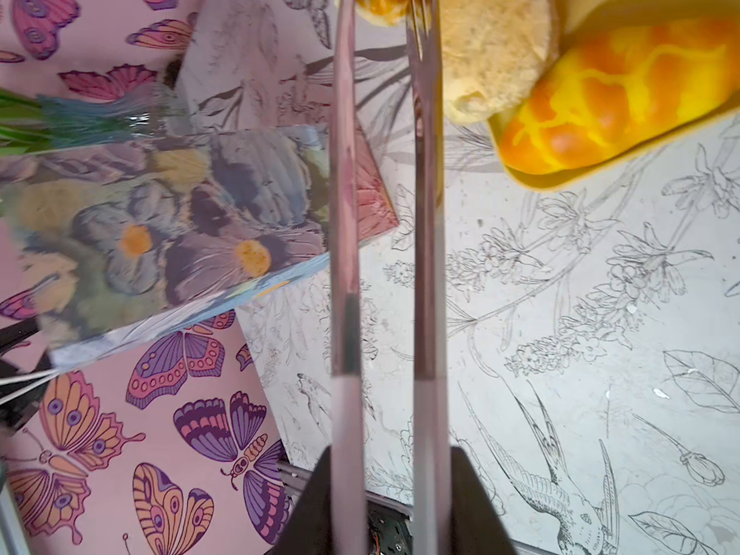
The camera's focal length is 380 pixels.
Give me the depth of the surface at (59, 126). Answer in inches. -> Around 23.3 inches
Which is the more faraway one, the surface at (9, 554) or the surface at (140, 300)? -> The surface at (9, 554)
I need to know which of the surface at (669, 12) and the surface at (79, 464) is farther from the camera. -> The surface at (79, 464)
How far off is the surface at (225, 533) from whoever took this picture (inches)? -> Around 31.6 inches
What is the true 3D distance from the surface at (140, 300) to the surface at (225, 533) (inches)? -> Around 28.7 inches
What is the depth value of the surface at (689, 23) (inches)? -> Around 6.4 inches
